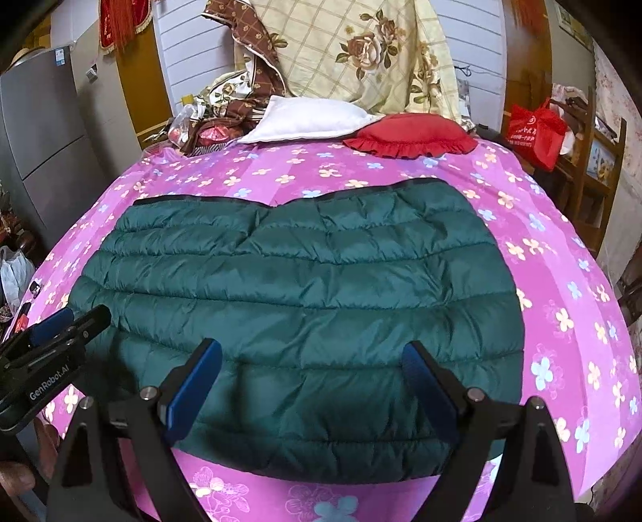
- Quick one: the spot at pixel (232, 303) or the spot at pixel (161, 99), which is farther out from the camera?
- It's the spot at pixel (161, 99).
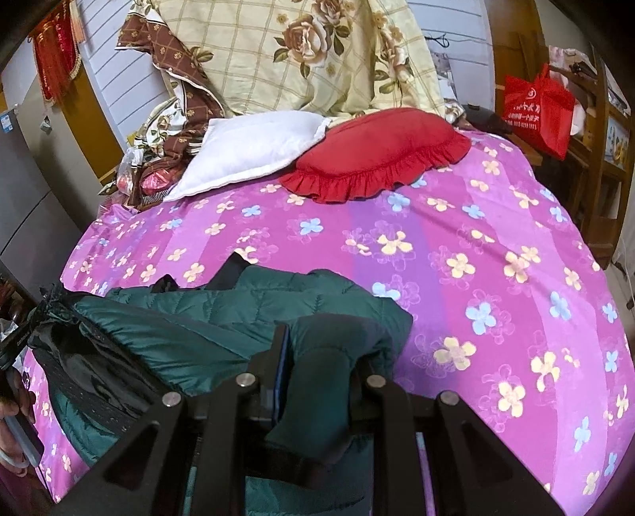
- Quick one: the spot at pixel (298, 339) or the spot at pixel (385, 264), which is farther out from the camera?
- It's the spot at pixel (385, 264).
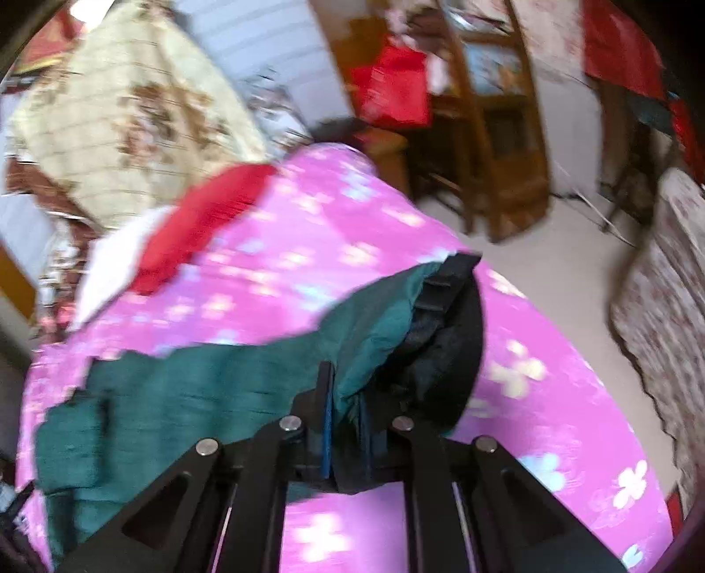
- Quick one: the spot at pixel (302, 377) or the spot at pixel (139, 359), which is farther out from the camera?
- It's the spot at pixel (139, 359).
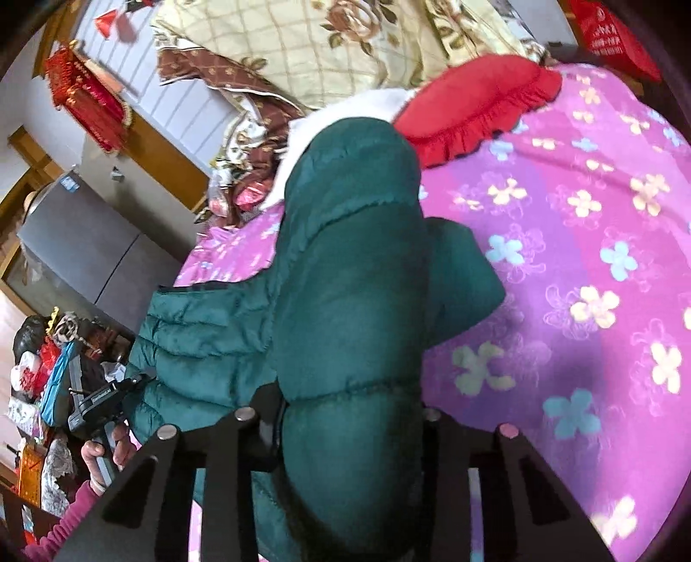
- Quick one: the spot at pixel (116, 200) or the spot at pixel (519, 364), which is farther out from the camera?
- It's the spot at pixel (116, 200).
